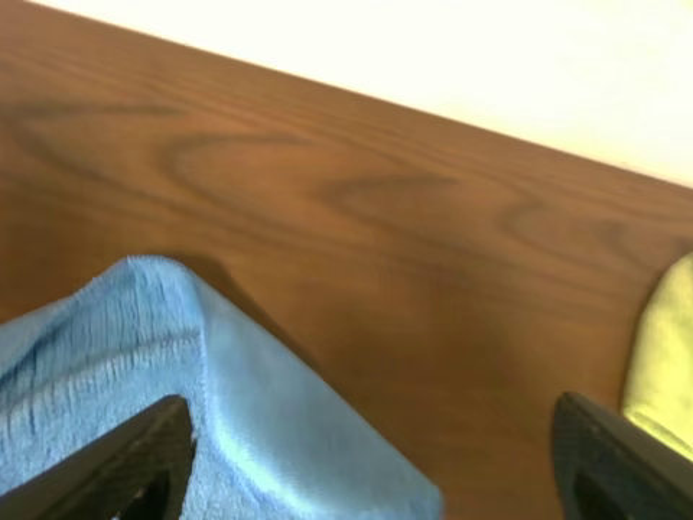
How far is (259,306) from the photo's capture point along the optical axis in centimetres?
26.6

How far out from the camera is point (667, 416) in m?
0.276

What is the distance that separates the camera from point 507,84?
1.200ft

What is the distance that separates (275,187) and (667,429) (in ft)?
0.940

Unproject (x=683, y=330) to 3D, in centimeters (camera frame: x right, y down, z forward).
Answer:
(22.7, 4.7, 30.3)

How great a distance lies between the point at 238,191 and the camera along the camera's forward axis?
0.983ft

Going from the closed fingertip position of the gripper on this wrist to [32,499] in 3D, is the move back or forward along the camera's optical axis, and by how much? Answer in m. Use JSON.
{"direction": "back", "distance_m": 0.033}

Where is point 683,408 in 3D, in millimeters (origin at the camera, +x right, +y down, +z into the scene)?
(209, 92, 279)

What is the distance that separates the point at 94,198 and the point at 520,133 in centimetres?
32.9

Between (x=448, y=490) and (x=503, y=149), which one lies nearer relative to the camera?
(x=448, y=490)

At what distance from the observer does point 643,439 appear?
0.069m

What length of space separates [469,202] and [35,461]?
291 mm

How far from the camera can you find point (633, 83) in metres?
0.353

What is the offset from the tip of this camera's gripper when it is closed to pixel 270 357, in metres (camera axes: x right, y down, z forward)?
(-0.039, 0.012, 0.130)

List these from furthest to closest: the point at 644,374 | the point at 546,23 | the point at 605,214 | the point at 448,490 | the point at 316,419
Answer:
the point at 605,214 > the point at 546,23 > the point at 644,374 > the point at 448,490 > the point at 316,419

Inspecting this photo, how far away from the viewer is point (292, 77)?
362 millimetres

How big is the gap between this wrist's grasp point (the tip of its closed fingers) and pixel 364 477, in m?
0.137

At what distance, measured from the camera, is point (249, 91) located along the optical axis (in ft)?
1.129

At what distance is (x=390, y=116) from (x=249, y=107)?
10.9 centimetres

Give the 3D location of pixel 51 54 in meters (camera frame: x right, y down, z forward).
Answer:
(-0.197, -0.138, 0.318)

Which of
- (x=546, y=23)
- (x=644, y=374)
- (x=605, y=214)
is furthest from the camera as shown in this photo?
(x=605, y=214)

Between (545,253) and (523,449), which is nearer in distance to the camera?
(523,449)

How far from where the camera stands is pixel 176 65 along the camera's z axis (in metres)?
0.340

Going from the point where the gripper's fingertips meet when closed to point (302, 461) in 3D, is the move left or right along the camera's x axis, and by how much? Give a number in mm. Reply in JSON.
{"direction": "left", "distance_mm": 23}

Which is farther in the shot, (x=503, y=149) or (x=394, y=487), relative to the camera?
(x=503, y=149)

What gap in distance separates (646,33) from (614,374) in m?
0.242

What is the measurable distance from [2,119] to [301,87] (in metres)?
0.192
